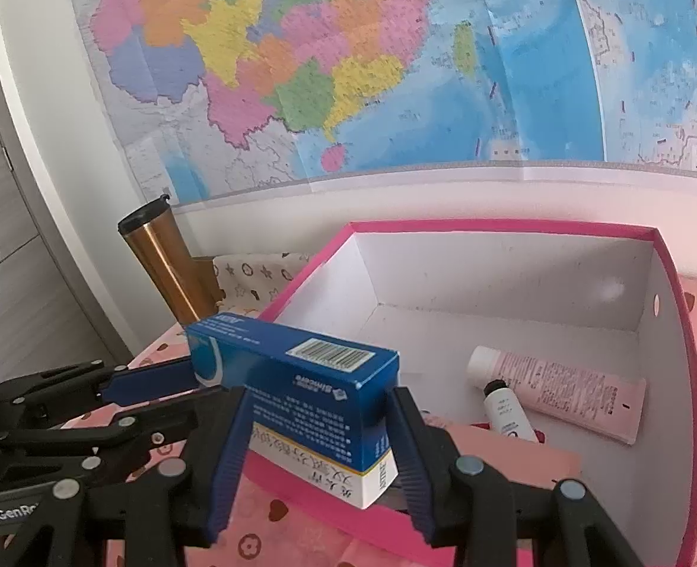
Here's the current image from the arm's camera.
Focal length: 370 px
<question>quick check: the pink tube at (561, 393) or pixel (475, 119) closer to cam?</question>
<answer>The pink tube at (561, 393).</answer>
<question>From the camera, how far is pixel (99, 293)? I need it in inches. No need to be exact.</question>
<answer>Approx. 47 inches.</answer>
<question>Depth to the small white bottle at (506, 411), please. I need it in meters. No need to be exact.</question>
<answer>Approx. 0.21 meters.</answer>
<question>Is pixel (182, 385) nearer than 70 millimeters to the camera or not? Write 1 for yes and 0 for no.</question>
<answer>0</answer>
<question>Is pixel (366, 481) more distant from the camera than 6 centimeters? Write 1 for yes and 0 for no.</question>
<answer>1</answer>
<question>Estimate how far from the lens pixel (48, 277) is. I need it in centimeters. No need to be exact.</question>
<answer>Approx. 102 centimeters.</answer>
